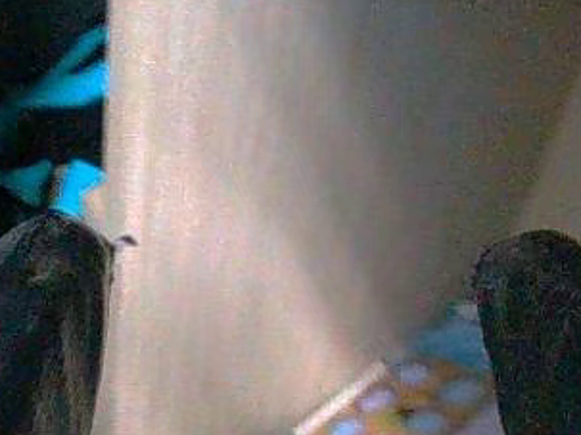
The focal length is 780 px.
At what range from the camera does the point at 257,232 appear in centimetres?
50.9

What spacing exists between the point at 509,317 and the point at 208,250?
39.7 cm

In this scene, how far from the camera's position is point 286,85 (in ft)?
1.456

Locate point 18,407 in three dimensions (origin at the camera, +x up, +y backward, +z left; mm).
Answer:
(-16, -62, 22)

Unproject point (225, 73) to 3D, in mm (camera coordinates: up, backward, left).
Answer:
(76, -411, 35)

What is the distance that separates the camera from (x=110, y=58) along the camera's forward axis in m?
0.365

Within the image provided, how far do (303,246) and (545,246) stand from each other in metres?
0.461

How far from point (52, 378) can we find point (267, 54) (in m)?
0.366

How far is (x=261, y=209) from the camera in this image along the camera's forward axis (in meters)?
0.496

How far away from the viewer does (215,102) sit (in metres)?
0.418

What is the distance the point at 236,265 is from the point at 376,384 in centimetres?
15.4

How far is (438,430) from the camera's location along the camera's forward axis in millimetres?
533

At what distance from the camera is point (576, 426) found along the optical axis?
7.8cm

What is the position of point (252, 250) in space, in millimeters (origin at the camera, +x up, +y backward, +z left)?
(-22, -516, 26)

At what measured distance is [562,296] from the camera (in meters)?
0.082

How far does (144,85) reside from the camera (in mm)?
385
